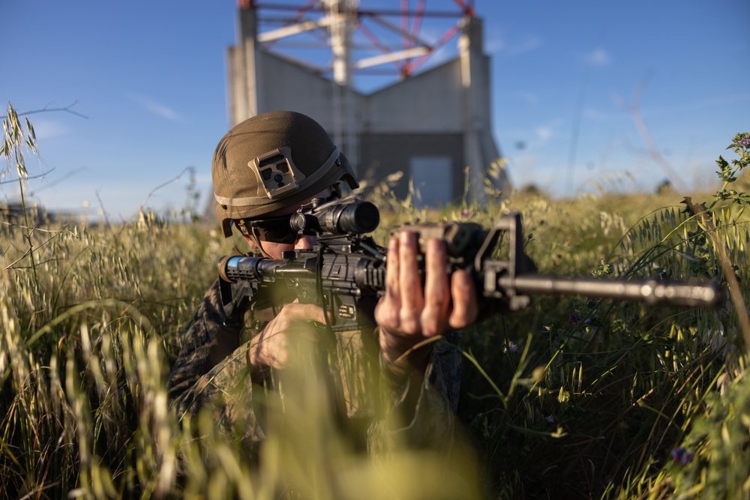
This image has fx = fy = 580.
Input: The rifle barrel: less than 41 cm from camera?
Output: nope
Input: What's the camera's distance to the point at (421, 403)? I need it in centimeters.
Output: around 71.9 cm
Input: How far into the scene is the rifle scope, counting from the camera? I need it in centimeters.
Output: around 77.4 cm
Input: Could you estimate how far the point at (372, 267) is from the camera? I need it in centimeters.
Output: around 72.7 cm
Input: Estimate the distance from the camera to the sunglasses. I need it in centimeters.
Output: around 101.1 cm
